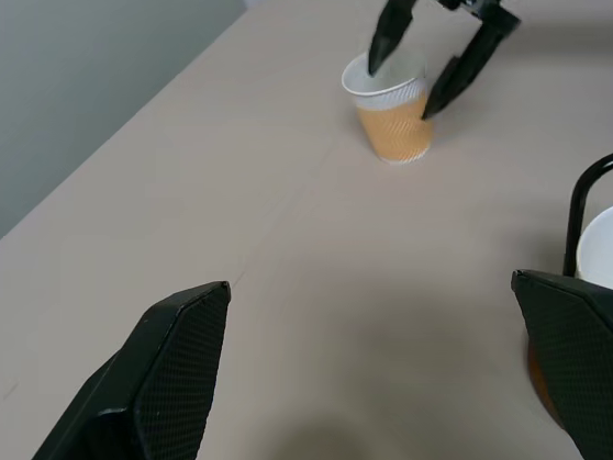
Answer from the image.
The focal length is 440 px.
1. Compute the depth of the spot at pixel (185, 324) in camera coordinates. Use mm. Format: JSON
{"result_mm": 78}
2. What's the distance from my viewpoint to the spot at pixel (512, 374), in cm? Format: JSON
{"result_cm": 24.8}
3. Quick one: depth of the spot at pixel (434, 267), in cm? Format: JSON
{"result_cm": 31.4}
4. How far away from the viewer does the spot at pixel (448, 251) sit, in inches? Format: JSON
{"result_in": 12.5}
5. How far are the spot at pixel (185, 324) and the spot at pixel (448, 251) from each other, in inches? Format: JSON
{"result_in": 10.7}
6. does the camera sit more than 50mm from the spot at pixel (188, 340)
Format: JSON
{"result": true}
